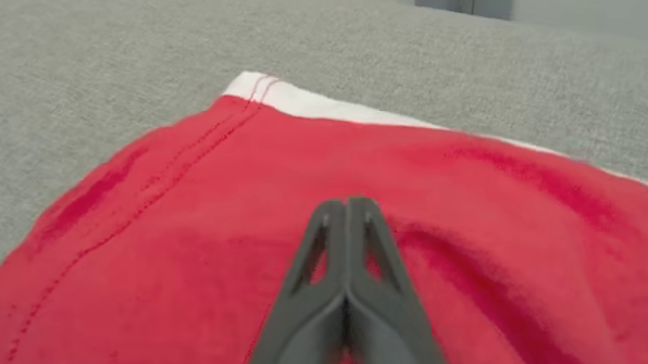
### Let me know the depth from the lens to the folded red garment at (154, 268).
4.9 inches

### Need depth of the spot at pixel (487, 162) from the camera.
5.3 inches

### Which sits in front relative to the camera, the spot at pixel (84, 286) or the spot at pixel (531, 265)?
the spot at pixel (531, 265)

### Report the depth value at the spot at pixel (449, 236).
4.2 inches

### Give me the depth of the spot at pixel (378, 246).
3.6 inches

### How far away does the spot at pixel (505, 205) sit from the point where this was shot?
4.7 inches

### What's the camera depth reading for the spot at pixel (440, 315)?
3.9 inches

